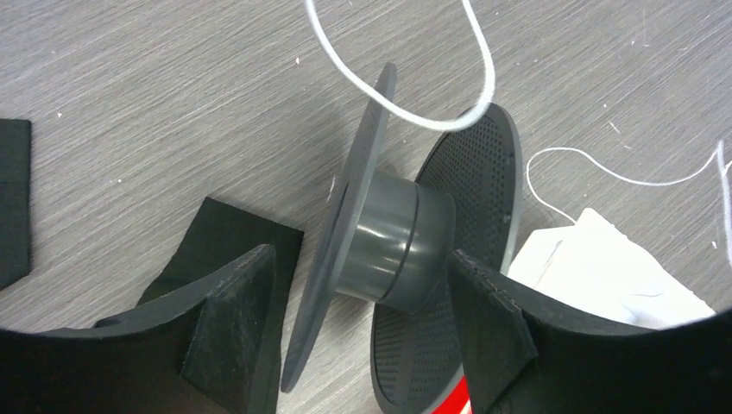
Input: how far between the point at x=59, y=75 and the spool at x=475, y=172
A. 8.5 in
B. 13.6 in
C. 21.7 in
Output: B
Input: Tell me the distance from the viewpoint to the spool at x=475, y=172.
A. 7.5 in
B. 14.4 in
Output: A
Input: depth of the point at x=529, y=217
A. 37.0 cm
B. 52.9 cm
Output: A
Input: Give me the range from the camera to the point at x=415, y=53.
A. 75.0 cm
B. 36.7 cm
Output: B
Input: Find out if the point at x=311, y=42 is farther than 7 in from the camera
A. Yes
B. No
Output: A
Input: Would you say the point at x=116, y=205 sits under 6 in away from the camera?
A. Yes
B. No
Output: B
